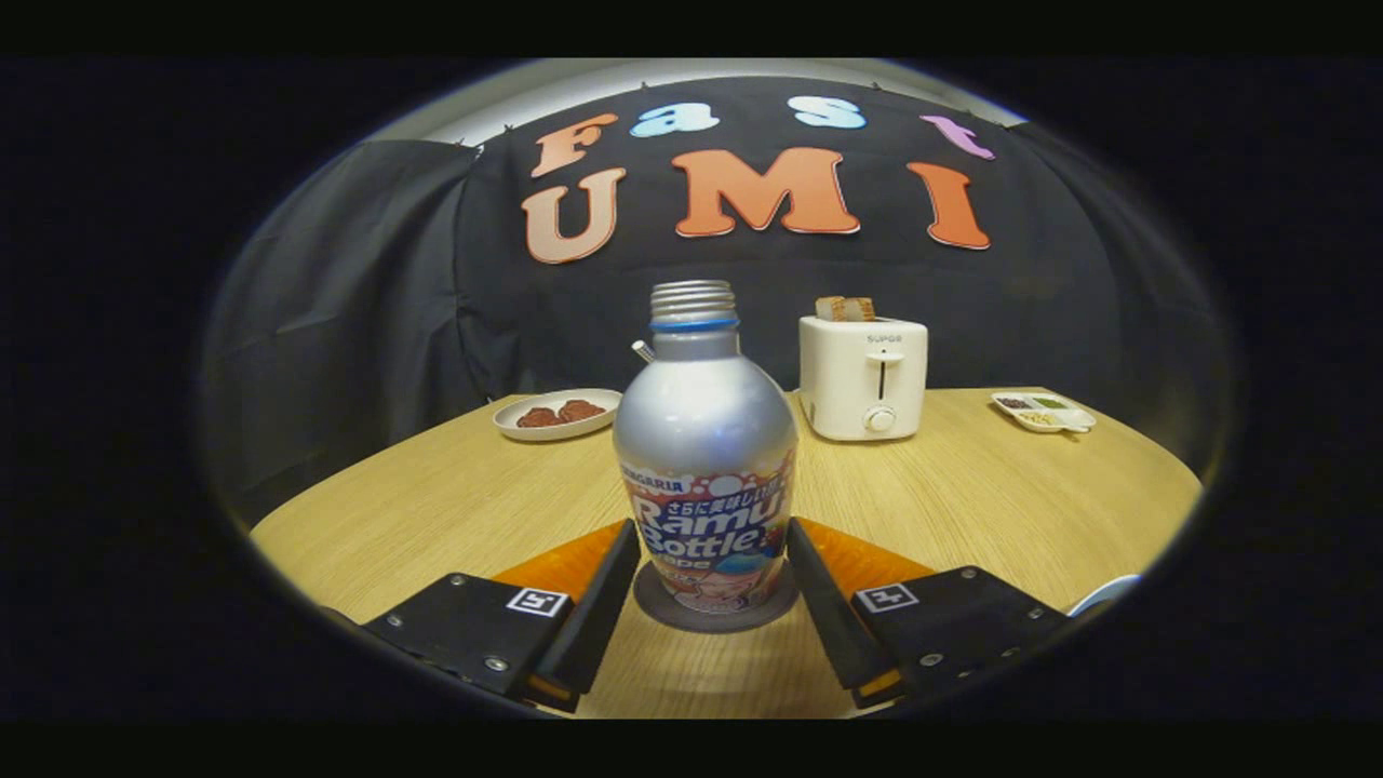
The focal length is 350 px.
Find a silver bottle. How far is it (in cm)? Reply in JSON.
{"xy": [703, 419], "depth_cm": 10.2}
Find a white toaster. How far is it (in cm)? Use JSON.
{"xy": [861, 387], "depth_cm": 37.3}
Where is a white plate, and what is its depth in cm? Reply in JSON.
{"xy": [602, 398], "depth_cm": 63.3}
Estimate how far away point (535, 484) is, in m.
0.356
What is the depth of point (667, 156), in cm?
67.3
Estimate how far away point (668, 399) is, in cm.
10.6
